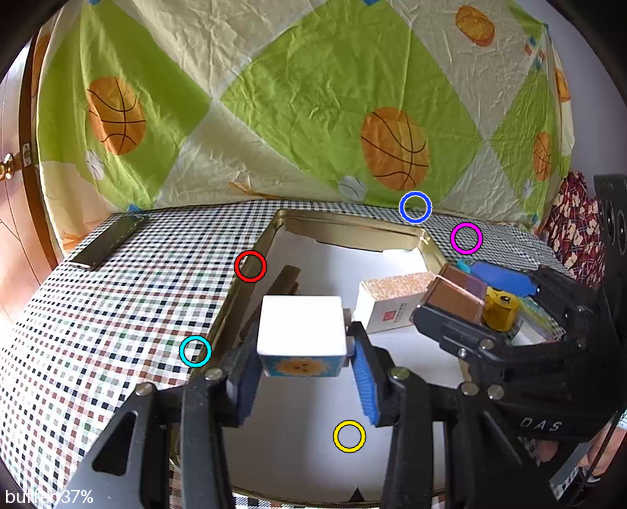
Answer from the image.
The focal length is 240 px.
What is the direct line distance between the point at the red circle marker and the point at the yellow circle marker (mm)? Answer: 164
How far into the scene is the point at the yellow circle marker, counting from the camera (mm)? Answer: 124
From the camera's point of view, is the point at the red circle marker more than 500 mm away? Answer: no
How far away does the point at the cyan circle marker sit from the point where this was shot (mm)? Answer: 175
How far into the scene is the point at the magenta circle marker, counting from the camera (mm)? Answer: 410
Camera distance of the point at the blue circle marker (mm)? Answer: 475
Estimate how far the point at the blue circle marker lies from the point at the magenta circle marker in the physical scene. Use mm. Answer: 132
